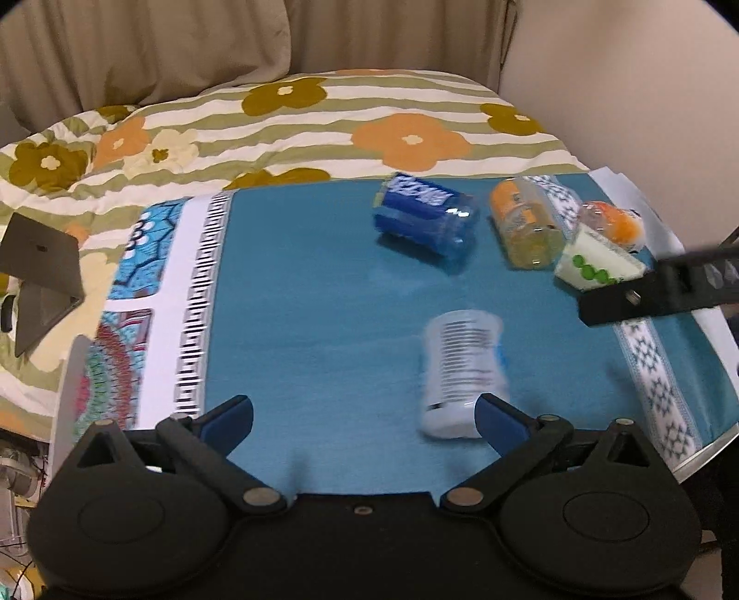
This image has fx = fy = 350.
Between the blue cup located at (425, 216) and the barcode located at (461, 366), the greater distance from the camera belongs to the blue cup.
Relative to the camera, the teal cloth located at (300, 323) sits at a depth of 29 cm.
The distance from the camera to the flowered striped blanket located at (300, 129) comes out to 78 cm.
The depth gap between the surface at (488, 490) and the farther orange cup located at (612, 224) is 24 cm.
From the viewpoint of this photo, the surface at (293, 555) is 5 cm away.
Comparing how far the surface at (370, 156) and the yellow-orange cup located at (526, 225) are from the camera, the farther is the surface at (370, 156).
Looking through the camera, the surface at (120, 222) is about 63 cm away.
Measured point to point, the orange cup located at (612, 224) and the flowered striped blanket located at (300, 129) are 75 cm apart.
